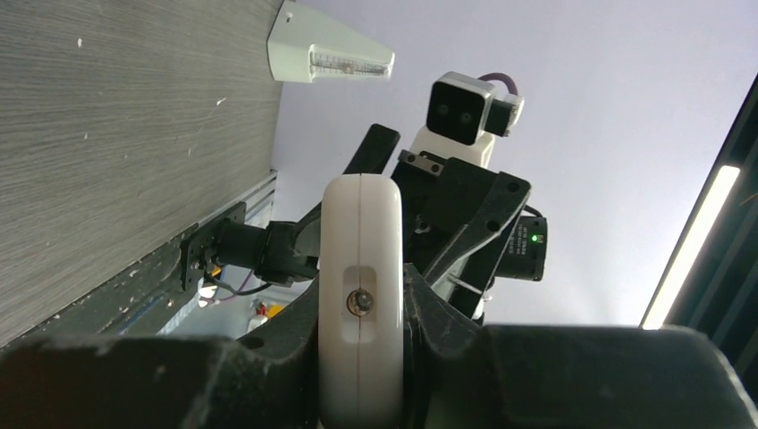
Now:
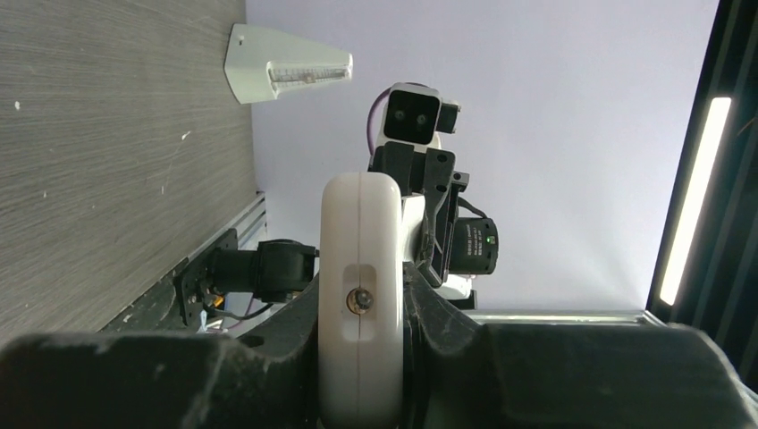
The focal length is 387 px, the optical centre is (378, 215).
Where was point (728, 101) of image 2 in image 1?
[736, 171]
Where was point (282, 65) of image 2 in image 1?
[324, 50]
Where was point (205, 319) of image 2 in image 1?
[201, 286]
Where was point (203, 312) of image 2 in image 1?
[201, 279]
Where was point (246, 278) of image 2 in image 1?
[250, 254]
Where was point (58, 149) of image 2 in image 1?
[106, 93]
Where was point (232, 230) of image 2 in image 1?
[242, 203]
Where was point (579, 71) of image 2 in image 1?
[609, 115]
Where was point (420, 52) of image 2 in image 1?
[459, 65]
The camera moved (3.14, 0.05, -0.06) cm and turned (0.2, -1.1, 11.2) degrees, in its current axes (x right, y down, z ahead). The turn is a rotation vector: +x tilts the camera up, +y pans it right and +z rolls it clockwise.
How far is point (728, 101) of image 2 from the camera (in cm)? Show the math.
In image 1: (736, 171)
Lens distortion: small
With the camera's turn undone = (736, 171) rotated by (-0.2, 1.1, -11.2) degrees = (734, 101)
Disparity in x = 734 − 728 = 6 px, too small to triangulate
Estimated depth ≈ 198.3 cm
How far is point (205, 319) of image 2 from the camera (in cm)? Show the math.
In image 1: (201, 286)
Lens distortion: small
With the camera's turn undone = (201, 286) rotated by (-0.2, 1.1, -11.2) degrees = (227, 319)
Disparity in x = 227 − 205 = 22 px
Pixels from centre = 227 − 378 = -151 px
Depth = (focal length × move right − pixels from centre × move ahead) ÷ disparity = (387 × 3.14 − (-151) × (-0.06)) ÷ 22 = (1215.18 − 9.06) ÷ 22 = 1206.12 ÷ 22 = 54.8 cm
